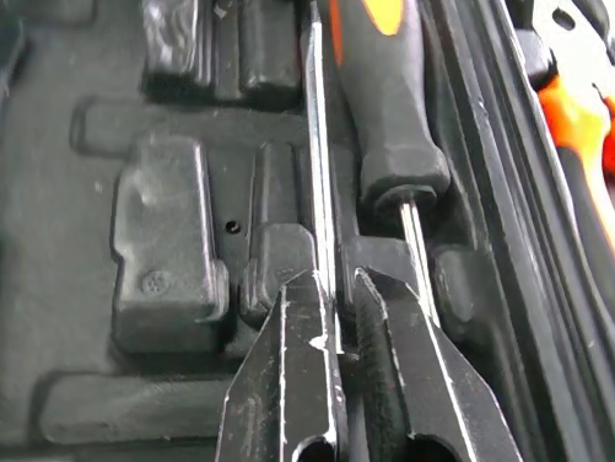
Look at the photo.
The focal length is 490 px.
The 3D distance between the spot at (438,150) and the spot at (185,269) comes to 65 mm.
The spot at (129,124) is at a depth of 128 mm.
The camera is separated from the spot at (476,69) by 132 mm.
